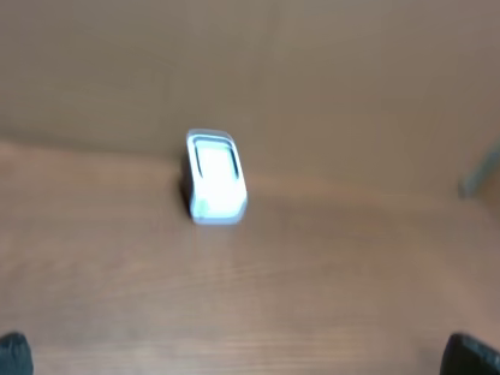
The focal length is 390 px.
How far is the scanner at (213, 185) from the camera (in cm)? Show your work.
Actual size ~ 15.9 cm
Edge pixels: (213, 130), (213, 224)
Size in pixels = 224 - 130 = 94 px
Depth = focal length * actual size / size in pixels = 390 * 15.9 / 94 = 66.0 cm
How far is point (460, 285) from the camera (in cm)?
73.0
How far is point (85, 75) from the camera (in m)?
0.61
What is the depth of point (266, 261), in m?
0.61
